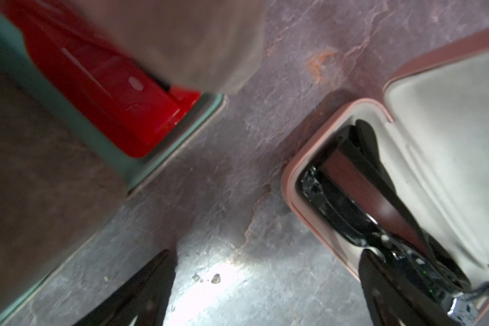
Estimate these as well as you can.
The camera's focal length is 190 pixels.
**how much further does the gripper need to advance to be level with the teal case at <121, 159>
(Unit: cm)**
1.1 cm.

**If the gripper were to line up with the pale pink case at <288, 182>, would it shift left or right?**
Right.

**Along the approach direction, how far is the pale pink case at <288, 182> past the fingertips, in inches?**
0.6 in.

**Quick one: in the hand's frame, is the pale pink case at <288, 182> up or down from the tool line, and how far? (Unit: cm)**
Up by 3.6 cm.

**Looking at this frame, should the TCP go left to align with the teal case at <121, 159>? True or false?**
True.

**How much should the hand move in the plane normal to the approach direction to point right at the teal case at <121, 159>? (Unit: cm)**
Left by 6.4 cm, up by 4.9 cm.

